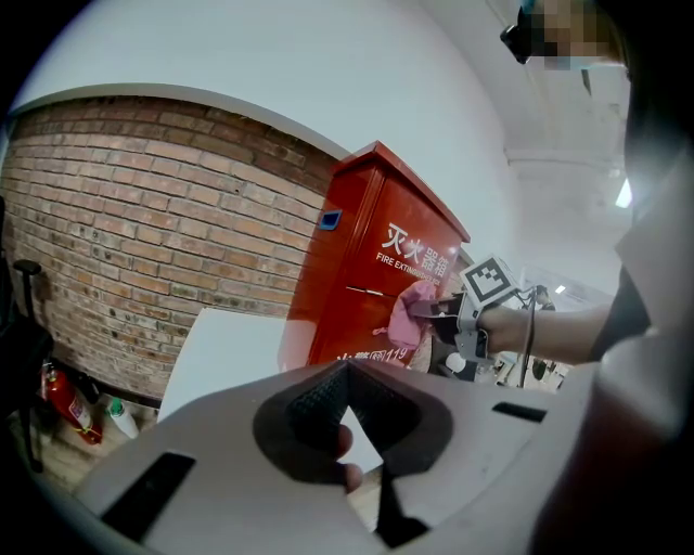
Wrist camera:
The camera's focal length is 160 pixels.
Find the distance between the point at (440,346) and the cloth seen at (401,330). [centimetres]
105.1
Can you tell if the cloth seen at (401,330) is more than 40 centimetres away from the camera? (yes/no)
No
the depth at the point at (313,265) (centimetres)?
31.7
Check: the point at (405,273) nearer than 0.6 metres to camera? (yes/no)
Yes
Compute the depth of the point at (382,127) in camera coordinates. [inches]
18.8
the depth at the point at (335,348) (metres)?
0.277
